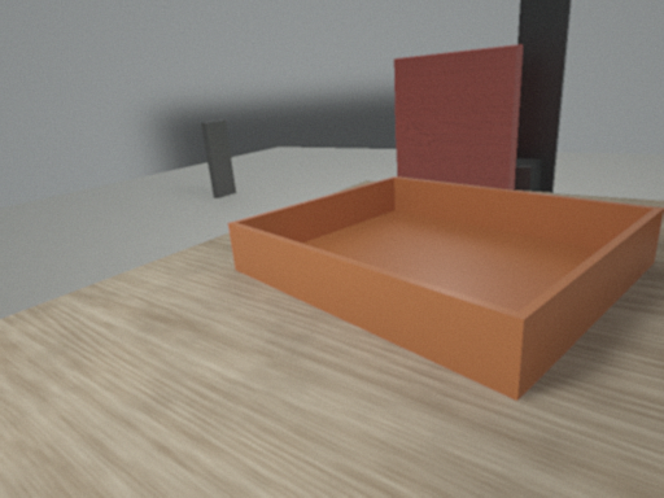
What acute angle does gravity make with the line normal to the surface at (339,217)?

90 deg

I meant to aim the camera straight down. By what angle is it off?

70 deg

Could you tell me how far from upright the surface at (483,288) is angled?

90 deg

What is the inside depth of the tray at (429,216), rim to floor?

4.3 centimeters

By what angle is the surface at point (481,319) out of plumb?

0 deg

